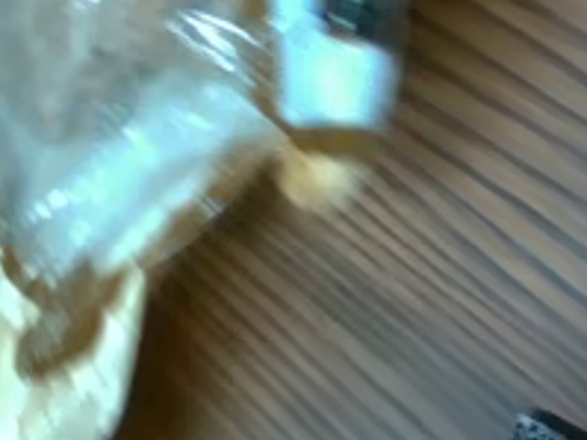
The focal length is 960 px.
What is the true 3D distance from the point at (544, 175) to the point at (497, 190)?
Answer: 0.3 in.
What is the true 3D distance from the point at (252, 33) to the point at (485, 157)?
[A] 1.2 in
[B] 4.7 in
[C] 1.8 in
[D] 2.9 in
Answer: C
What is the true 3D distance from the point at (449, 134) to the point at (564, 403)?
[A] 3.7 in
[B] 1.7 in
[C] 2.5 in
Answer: B
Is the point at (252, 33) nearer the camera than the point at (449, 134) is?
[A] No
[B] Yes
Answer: B
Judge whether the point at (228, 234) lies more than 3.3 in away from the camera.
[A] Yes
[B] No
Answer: A
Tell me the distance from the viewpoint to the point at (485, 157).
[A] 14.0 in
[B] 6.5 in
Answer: B
